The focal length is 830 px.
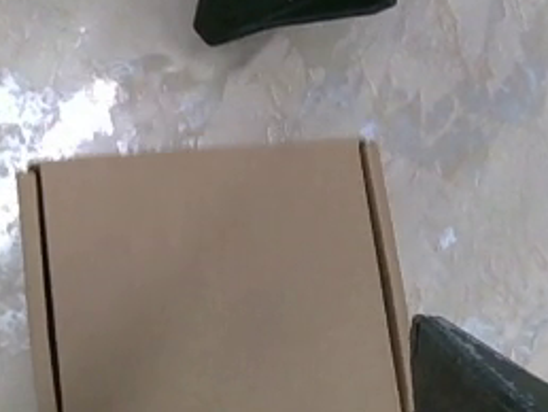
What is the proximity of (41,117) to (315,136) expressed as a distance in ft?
0.35

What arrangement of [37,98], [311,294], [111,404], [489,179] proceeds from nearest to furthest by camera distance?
[111,404] < [311,294] < [37,98] < [489,179]

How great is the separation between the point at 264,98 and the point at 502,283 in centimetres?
12.2

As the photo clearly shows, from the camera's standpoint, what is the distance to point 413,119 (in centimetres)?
34.4

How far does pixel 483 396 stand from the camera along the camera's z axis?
0.360 feet

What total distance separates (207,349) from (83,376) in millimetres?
36

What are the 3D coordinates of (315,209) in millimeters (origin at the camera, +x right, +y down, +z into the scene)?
(12, 1, 258)

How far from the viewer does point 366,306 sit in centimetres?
25.8

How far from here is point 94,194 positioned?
0.24 meters

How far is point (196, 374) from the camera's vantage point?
24.0 centimetres

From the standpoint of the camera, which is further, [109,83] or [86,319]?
[109,83]

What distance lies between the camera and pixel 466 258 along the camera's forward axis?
34.0 centimetres

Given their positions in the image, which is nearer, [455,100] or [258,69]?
[258,69]

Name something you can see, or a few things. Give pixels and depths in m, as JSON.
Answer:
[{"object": "box", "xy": [224, 402], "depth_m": 0.241}]

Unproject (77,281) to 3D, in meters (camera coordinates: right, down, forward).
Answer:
(-0.057, 0.022, 0.237)

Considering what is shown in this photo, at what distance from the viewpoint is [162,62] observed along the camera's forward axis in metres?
0.32

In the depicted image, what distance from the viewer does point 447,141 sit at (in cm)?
34.7

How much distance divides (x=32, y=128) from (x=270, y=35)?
3.99 inches
